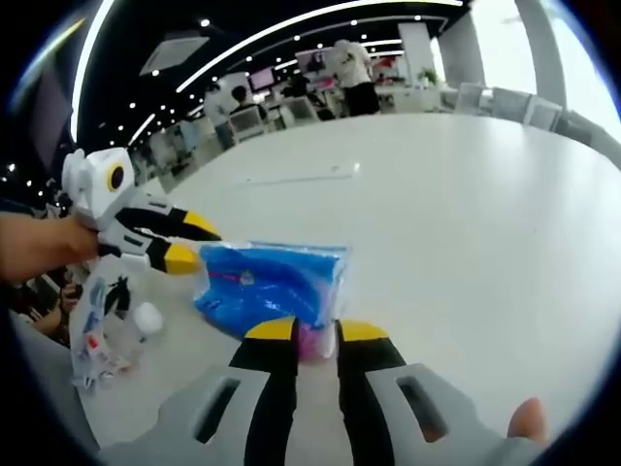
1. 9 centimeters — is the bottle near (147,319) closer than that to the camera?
No.
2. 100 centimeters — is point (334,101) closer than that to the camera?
No.
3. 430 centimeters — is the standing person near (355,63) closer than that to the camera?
Yes.
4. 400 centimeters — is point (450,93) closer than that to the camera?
Yes.
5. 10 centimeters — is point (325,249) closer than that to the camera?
No.
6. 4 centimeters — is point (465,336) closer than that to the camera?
No.
